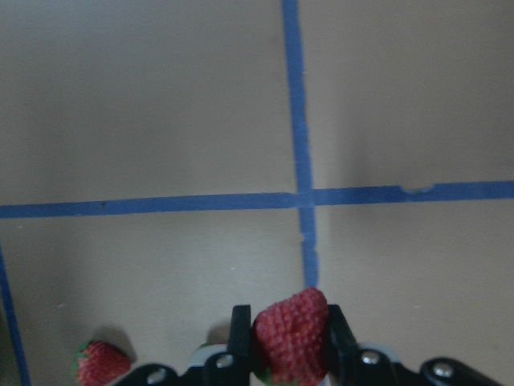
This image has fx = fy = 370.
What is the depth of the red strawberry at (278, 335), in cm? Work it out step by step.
Actual size ≈ 2.5 cm
Edges: (254, 335), (324, 337)
Size in pixels = √((324 − 254)² + (337 − 335)²) = 70 px
Distance from the camera = focal length × actual size / size in pixels = 370 × 2.5 / 70 = 13.2 cm
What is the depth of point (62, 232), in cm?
26.4
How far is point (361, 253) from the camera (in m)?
0.22
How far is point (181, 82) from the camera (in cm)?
22.5
